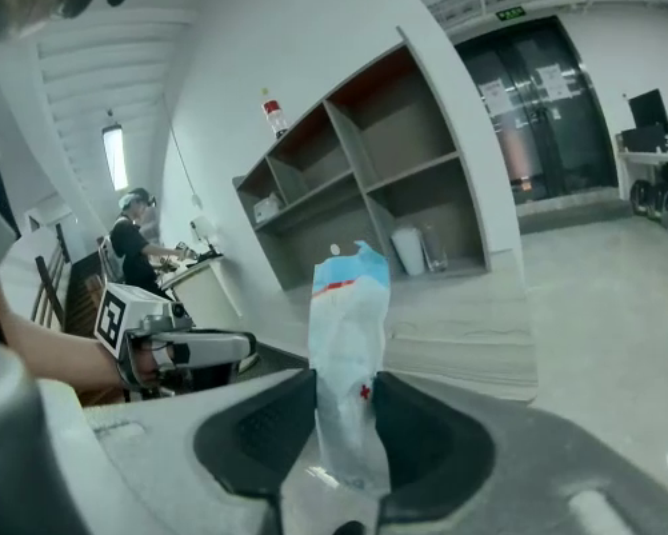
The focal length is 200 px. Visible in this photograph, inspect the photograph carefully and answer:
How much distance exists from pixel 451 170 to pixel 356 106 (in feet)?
1.111

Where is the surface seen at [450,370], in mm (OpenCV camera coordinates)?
(156, 140, 228)

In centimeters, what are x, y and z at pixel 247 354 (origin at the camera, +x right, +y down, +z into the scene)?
(-8.6, 8.4, 18.1)

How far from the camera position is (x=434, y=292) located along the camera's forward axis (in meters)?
0.428

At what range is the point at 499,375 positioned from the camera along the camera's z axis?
18.1 centimetres

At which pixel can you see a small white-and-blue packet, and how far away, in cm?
(348, 316), 9.7 cm

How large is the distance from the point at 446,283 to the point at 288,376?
17.95 inches

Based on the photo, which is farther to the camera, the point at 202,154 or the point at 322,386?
the point at 202,154

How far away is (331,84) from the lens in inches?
19.93

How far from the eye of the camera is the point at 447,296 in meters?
0.387

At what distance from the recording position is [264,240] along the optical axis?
3.120ft

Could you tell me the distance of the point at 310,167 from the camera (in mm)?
722

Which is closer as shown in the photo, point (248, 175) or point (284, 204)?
point (248, 175)

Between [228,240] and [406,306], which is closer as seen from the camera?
[406,306]

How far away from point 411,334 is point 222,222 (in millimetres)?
1497

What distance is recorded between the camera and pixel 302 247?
3.156 ft

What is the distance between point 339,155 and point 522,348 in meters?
0.692

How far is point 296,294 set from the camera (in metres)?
0.866
